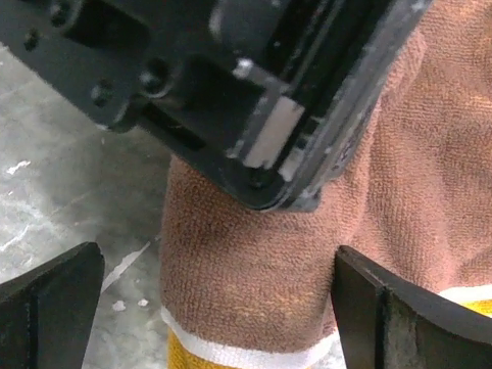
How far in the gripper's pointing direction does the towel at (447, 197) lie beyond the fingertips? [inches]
~0.9in
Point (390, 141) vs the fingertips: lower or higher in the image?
Higher
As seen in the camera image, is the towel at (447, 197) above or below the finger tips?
Above
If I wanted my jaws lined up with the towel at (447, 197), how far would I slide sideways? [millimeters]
Right: 85mm
